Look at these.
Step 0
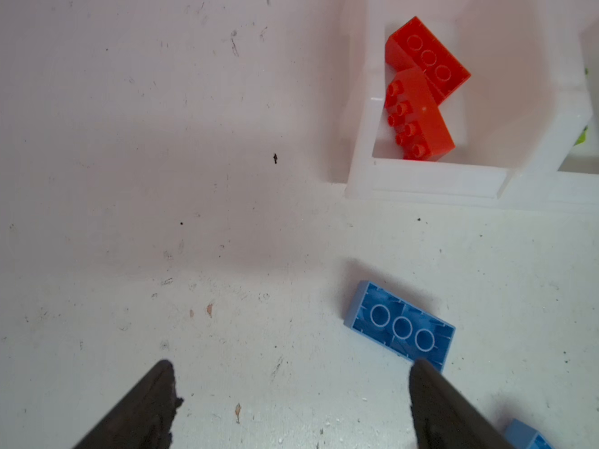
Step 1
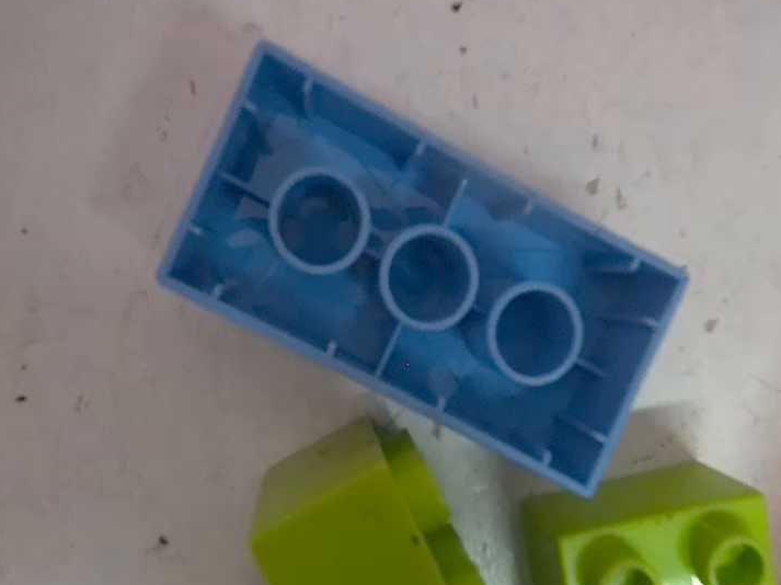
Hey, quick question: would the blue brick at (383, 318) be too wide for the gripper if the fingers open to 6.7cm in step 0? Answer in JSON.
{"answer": false}
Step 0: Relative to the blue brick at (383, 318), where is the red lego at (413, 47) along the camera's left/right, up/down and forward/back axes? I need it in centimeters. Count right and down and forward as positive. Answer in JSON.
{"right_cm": 3.9, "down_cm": -18.9, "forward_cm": 4.7}
